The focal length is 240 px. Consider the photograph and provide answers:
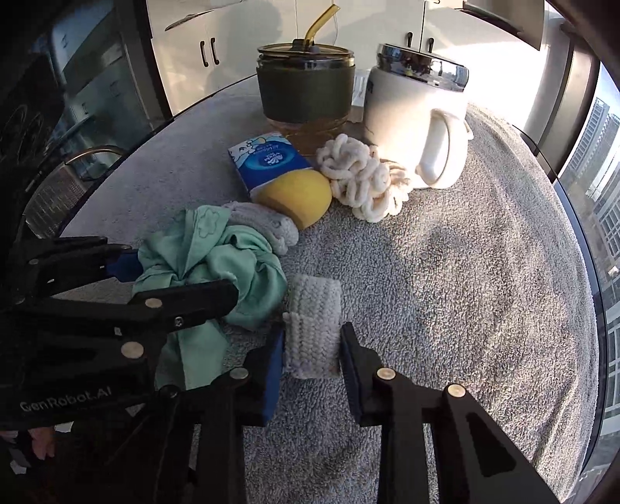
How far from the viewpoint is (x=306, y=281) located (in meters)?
0.124

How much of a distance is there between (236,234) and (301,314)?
54mm

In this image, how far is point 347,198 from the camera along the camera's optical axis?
151mm

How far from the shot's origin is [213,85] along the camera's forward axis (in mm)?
726

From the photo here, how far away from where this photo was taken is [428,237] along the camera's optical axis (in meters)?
0.163

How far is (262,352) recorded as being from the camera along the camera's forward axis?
92 mm

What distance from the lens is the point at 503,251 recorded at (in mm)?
153

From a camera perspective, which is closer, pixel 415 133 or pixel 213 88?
pixel 415 133

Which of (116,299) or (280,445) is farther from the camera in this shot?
(116,299)

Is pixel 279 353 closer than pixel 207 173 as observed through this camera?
Yes

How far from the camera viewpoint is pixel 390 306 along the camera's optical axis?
13.6cm

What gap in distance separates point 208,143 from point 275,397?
29.0 cm

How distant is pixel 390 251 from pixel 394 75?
0.131 m

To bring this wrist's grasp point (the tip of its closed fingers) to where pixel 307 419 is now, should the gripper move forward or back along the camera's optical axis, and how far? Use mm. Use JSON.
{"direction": "back", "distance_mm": 25}

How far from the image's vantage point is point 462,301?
5.30 inches

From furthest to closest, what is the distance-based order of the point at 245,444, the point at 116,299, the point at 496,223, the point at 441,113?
the point at 496,223 → the point at 116,299 → the point at 441,113 → the point at 245,444

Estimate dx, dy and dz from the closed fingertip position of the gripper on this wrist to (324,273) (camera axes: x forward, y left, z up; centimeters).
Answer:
(2.0, -0.8, 3.4)

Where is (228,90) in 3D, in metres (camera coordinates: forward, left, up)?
(0.390, 0.181, 0.395)

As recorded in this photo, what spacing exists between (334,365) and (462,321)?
0.300 ft

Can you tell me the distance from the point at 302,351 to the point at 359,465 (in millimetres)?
71

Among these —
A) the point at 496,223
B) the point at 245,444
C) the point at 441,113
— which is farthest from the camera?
the point at 496,223

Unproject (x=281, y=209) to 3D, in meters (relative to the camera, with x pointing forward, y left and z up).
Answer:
(0.138, 0.017, 0.036)

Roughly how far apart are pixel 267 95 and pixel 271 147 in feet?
0.170

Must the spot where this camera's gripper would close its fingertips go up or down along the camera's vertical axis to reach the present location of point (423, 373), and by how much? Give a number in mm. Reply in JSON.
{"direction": "down", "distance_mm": 22}

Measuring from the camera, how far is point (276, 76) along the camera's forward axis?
14.3cm

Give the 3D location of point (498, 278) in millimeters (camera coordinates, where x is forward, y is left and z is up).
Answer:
(142, -146, -7)

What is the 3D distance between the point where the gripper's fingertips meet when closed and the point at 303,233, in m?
0.072
